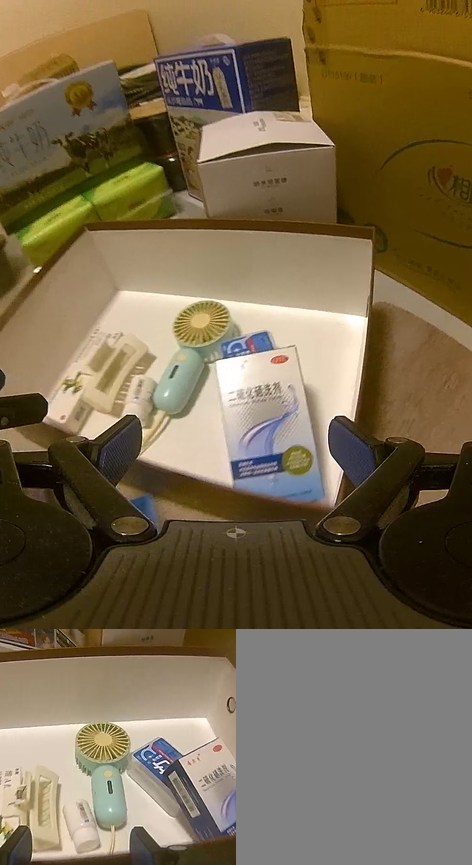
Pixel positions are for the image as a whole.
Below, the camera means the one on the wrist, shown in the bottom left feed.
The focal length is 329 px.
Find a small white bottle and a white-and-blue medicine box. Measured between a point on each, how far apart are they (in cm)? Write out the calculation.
Small white bottle: at (84, 827), depth ≈ 30.3 cm
White-and-blue medicine box: at (219, 796), depth ≈ 28.3 cm
Difference in the image plane ≈ 12.9 cm
Depth difference = 30.3 − 28.3 = 2.0 cm
Total distance = √(difference in the image plane² + depth difference²) = √(12.9² + 2.0²) = 13.1 cm
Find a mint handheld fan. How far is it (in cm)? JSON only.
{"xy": [105, 774], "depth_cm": 33.8}
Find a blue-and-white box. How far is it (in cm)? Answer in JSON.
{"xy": [154, 761], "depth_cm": 35.1}
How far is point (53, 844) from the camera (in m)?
0.30
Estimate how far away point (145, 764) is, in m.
0.35
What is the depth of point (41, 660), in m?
0.35
